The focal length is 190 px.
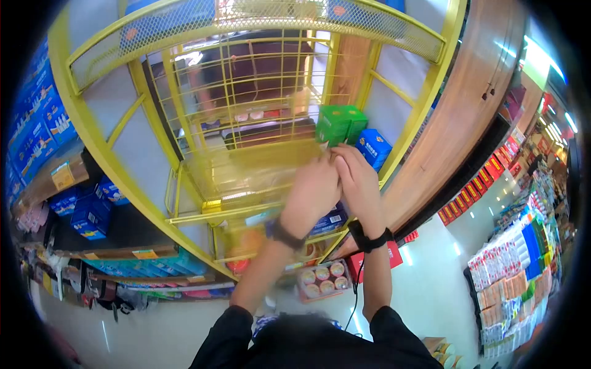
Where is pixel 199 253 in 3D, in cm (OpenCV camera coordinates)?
(-26.3, 20.3, 45.0)

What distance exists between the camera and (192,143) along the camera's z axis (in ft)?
1.827

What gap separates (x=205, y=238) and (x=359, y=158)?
0.543 m

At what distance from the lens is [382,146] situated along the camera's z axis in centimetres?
34.8

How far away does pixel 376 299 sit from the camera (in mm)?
323

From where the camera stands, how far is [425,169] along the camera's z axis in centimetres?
46.2

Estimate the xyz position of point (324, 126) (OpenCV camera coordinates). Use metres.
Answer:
(0.071, -0.125, 0.417)

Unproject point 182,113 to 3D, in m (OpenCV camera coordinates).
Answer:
(-0.329, -0.197, 0.463)

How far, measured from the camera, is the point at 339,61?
47.6 cm

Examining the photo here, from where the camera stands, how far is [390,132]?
0.349 meters

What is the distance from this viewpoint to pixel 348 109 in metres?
0.412

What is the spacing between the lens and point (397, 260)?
1.099 meters

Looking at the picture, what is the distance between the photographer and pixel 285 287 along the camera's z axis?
1.200m
